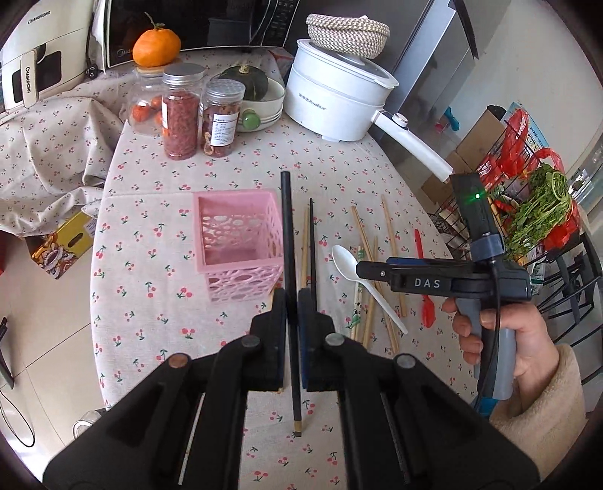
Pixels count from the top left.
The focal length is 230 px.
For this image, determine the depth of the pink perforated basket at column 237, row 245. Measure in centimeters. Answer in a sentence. From where the picture was taken, the pink perforated basket at column 237, row 245 is about 27 centimeters away.
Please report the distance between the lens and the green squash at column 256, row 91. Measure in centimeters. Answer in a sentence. The depth of the green squash at column 256, row 91 is 36 centimeters.
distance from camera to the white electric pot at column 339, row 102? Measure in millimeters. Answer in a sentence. The white electric pot at column 339, row 102 has a depth from the camera of 382 millimeters.
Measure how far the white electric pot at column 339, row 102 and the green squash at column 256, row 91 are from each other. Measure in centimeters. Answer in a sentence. The distance from the white electric pot at column 339, row 102 to the green squash at column 256, row 91 is 16 centimeters.
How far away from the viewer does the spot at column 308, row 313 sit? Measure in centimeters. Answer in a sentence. The spot at column 308, row 313 appears at a camera distance of 10 centimeters.
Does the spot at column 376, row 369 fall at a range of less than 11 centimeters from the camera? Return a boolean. True
